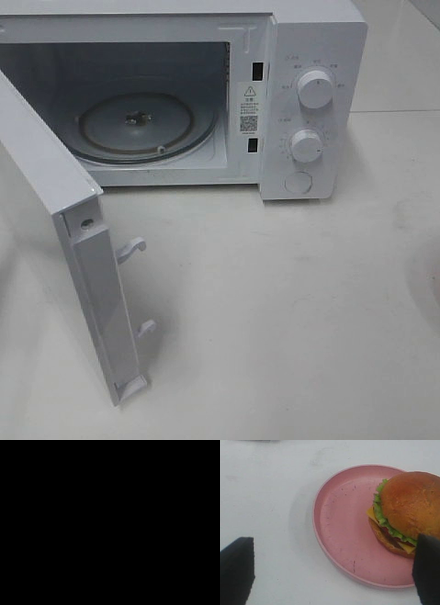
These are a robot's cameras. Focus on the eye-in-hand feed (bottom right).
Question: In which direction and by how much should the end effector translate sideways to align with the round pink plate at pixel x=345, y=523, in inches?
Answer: right: 0.9 inches

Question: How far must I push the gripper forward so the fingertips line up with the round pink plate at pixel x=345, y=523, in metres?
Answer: 0.265 metres

